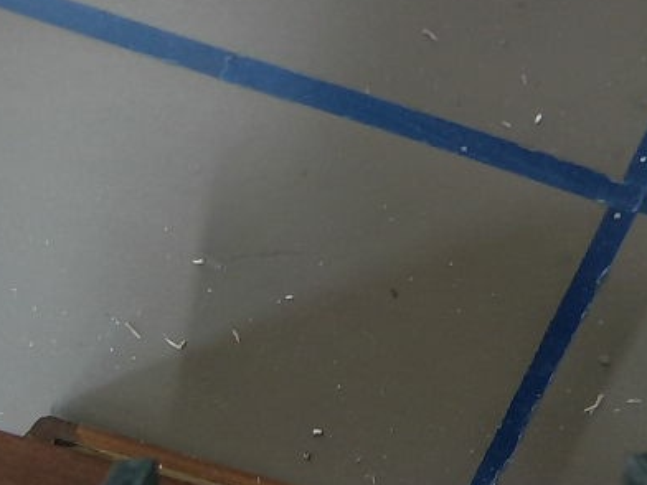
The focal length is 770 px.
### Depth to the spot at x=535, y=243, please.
Roughly 10.6 inches.

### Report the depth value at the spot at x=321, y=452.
Roughly 12.4 inches.

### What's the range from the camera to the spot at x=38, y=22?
Roughly 10.4 inches.

